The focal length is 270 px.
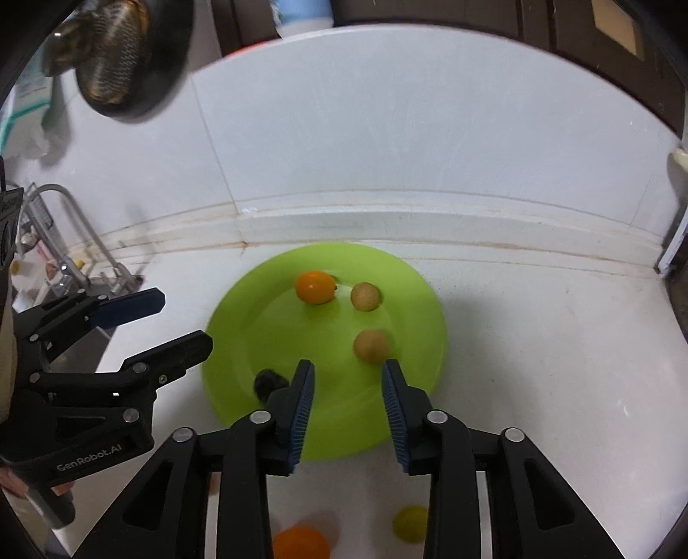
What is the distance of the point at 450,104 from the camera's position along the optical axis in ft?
0.62

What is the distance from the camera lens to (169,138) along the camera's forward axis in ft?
0.78

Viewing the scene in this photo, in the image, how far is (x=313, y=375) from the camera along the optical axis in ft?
0.38

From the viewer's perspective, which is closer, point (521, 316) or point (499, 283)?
point (521, 316)

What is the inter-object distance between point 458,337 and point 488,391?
0.06 metres

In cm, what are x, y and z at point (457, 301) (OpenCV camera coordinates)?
(10.9, 0.6, 24.8)

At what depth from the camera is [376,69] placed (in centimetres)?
17.5

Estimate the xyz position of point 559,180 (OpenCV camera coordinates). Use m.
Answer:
(0.248, -0.136, 0.215)

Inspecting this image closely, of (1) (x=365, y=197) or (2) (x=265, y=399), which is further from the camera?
(1) (x=365, y=197)

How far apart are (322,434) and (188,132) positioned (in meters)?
0.35

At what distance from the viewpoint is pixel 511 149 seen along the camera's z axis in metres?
0.21

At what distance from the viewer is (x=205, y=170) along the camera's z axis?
277 mm

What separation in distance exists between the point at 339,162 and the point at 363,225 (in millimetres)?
80

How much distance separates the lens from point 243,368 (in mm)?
218

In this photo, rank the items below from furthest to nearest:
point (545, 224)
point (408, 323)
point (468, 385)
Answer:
point (545, 224) > point (408, 323) > point (468, 385)

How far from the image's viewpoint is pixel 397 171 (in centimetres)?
26.0

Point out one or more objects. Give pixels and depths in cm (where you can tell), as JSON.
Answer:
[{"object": "dark round fruit", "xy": [267, 382], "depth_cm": 19.2}, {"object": "orange kumquat", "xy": [314, 287], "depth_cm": 24.2}, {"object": "green plate", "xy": [240, 343], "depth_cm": 23.5}, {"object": "tap", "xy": [94, 236]}, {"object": "mandarin", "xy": [301, 543]}, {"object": "small yellow fruit", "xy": [410, 523]}]

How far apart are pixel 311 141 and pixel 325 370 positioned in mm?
227
